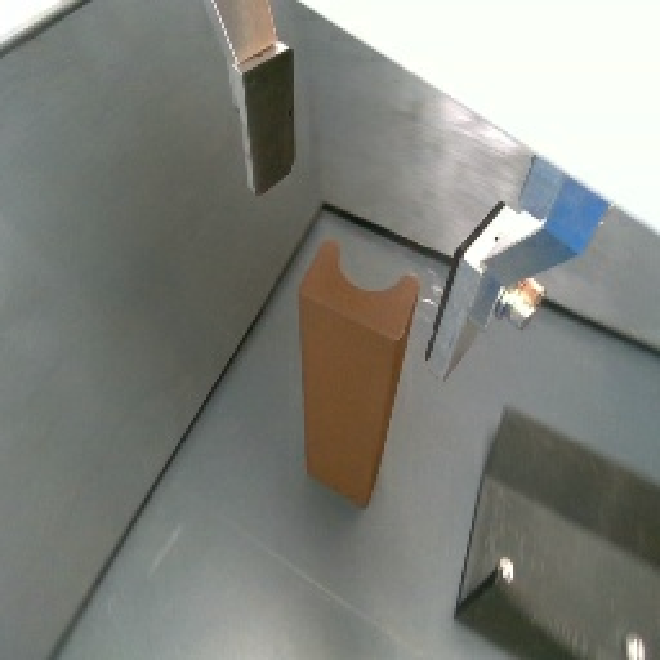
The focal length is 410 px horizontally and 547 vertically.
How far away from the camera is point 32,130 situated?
25.0cm

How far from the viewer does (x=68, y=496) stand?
247 millimetres

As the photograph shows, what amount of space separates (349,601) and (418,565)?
5.0 cm

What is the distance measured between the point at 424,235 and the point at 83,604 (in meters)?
0.348

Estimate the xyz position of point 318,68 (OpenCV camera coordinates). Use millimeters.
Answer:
(-4, -204, 414)

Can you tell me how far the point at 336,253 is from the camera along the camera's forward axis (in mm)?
186

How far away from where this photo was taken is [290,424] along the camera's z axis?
313 mm

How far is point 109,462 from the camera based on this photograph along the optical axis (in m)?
0.264

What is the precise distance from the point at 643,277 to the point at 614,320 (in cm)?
3.4

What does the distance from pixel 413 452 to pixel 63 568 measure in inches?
9.33

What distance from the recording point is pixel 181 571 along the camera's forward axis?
10.36 inches

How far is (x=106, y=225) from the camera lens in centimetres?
27.5

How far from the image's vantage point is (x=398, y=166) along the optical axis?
0.394 metres

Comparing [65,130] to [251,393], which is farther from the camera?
[251,393]

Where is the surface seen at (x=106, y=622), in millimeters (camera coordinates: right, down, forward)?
(-134, 135, 249)

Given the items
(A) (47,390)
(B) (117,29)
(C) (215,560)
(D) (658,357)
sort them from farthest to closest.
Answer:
1. (D) (658,357)
2. (B) (117,29)
3. (C) (215,560)
4. (A) (47,390)

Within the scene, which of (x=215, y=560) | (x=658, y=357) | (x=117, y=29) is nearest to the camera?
(x=215, y=560)

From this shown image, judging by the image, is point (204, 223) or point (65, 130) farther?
point (204, 223)

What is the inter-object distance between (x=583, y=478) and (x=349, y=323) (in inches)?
7.98

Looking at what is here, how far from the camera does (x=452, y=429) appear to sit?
1.025 feet

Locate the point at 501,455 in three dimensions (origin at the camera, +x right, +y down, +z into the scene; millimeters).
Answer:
(126, 65, 282)

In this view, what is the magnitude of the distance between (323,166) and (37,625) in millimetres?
358
